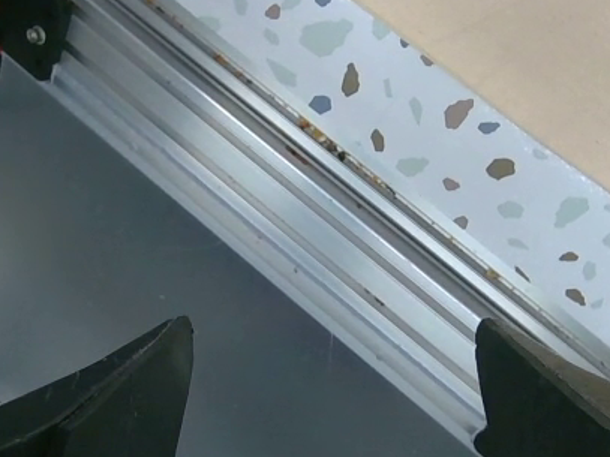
What's the distance from my viewpoint to point (297, 35) (inches)? Round it.
Around 14 inches
What's the distance from my viewpoint to point (27, 225) (inches)? Round it.
Around 22 inches
What's the distance from my viewpoint to point (372, 0) (inches)? Round it.
Around 13 inches
What's the distance from my viewpoint to point (125, 312) (inches)? Round it.
Around 21 inches
What's the distance from my viewpoint to point (439, 195) (inches)? Round it.
Around 14 inches
What's the distance from my viewpoint to point (116, 95) (inches)? Round it.
Around 18 inches
Could you work out the distance between point (297, 35) and point (372, 0) (inches)? Round it.
Around 2 inches
What depth does the camera see point (477, 408) at (inches)? Round it.
Around 15 inches
